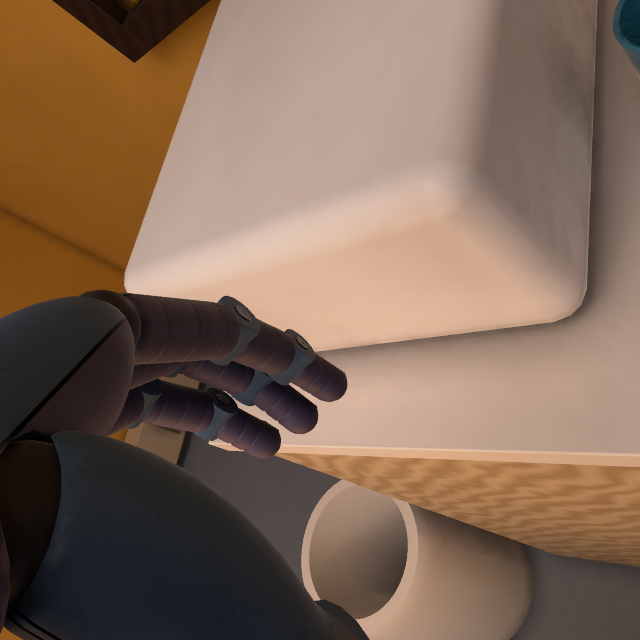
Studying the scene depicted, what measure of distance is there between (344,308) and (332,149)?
4.93 inches

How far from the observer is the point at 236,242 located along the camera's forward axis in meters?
0.424

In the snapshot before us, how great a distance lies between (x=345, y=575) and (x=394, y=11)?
1.031 m

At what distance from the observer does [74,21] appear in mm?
1133

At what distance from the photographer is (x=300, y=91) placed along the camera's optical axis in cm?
44.3

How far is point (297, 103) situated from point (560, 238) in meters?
0.207

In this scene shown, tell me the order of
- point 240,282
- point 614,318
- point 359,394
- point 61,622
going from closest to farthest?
point 61,622, point 614,318, point 240,282, point 359,394

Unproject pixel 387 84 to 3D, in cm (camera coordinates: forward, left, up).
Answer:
(36.9, -4.1, 14.3)

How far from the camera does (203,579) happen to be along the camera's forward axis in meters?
0.083

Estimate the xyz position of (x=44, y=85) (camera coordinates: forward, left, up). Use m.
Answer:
(1.324, 0.603, 0.513)

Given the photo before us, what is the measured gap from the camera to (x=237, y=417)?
22.1 centimetres

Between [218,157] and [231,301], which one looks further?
[218,157]

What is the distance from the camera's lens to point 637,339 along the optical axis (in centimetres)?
38.5

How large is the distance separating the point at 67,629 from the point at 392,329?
0.411 meters

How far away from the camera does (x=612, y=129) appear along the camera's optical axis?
1.514 feet

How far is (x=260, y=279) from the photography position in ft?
1.440

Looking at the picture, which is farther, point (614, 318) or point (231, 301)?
point (614, 318)

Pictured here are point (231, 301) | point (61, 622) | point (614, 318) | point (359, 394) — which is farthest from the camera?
point (359, 394)

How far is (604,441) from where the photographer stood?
37.4 centimetres

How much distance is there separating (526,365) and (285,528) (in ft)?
4.626

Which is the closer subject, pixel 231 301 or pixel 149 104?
pixel 231 301

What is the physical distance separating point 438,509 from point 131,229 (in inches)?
54.48

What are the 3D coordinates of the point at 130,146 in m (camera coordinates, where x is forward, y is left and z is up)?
(1.474, 0.462, 0.423)
